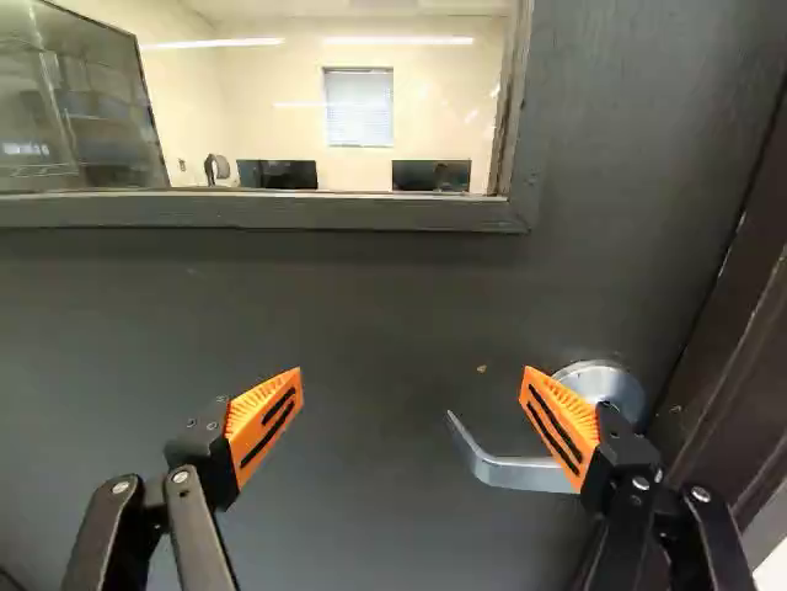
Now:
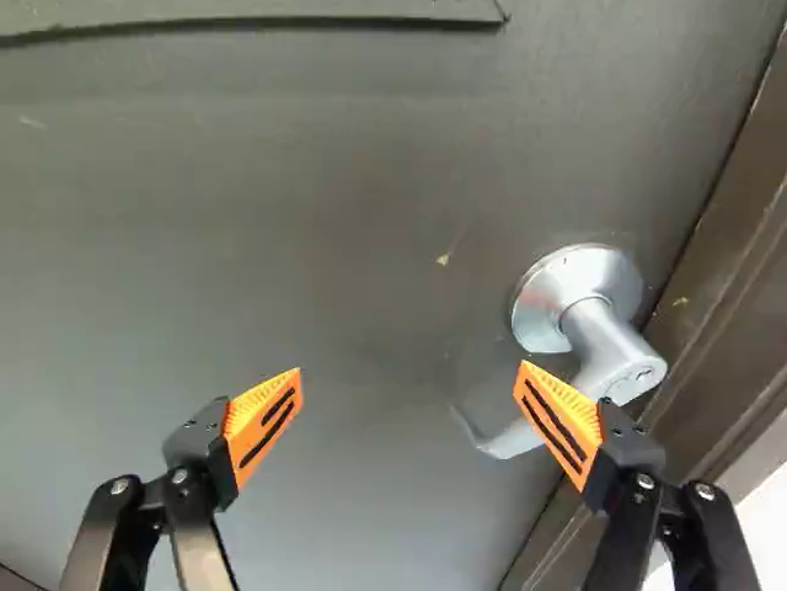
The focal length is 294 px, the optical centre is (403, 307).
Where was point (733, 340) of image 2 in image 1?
[719, 448]
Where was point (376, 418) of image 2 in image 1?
[416, 491]
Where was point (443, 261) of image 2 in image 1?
[481, 369]
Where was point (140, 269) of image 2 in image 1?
[248, 367]
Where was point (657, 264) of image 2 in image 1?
[655, 377]
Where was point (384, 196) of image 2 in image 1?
[438, 326]
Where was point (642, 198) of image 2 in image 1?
[637, 331]
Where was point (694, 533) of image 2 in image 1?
on the gripper
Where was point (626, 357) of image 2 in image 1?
hidden
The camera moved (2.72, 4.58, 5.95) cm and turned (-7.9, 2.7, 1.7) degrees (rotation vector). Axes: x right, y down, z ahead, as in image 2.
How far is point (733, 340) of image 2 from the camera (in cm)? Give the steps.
In image 1: (719, 448)
Lens distortion: too large to triangulate
Depth ≈ 16.4 cm
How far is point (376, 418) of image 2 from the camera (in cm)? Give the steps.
In image 1: (416, 491)
Lens distortion: small
With the camera's turn undone = (416, 491) rotated by (7.9, -2.7, -1.7) degrees = (406, 438)
Parallax in x = 406 − 376 = 30 px
Pixels from centre = 406 − 403 = 3 px
Depth = (focal length × move right − pixels from centre × move ahead) / parallax = (294 × 2.72 − 3 × 5.95) / 30 = (799.68 − 17.85) / 30 = 781.83 / 30 = 26.1 cm
